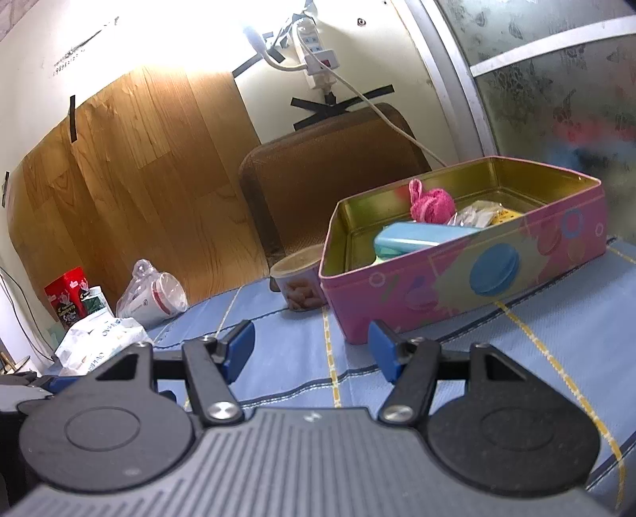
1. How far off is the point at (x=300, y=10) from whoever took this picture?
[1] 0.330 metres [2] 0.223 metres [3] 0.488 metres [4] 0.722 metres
3
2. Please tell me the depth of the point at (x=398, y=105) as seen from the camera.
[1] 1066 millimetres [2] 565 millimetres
2
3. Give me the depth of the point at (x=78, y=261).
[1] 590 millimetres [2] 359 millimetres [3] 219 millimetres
1
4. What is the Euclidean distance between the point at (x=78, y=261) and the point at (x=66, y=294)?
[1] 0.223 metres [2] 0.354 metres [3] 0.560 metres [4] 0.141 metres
4
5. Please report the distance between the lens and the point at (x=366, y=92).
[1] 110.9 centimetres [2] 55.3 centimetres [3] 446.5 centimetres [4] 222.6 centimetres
2
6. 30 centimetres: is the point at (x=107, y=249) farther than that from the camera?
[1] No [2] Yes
2
